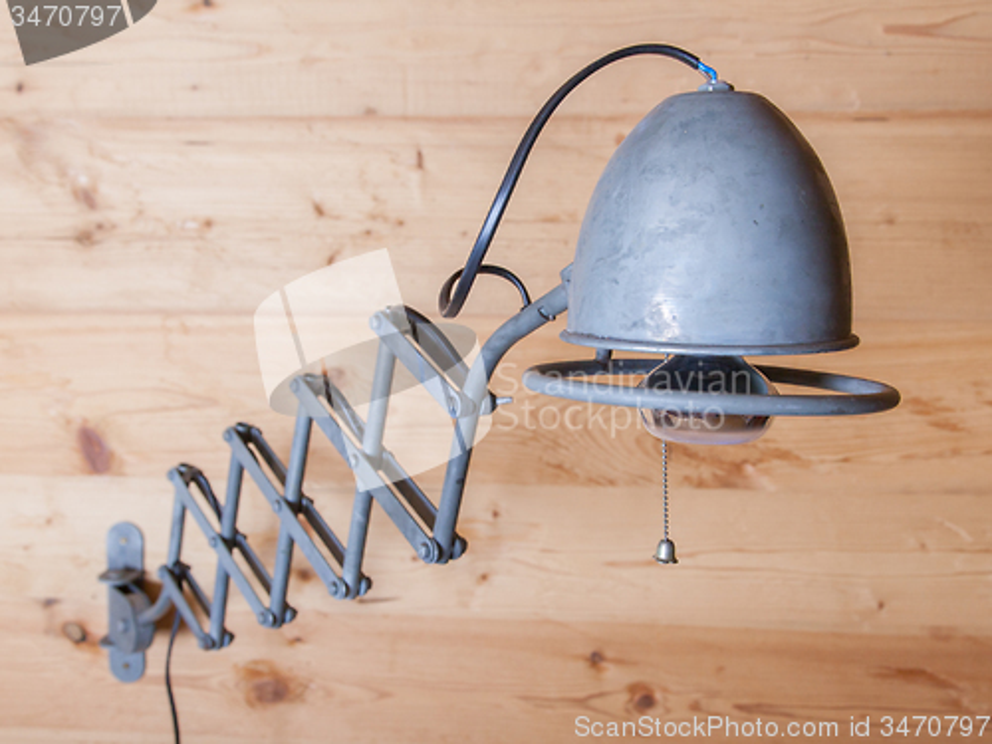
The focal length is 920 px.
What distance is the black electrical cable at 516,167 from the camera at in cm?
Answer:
62.1 cm
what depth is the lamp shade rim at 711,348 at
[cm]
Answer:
49.4 cm
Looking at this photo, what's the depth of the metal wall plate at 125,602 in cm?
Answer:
90.1 cm
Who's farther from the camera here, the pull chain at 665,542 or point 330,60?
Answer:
Point 330,60
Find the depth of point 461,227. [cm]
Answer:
86.7 cm
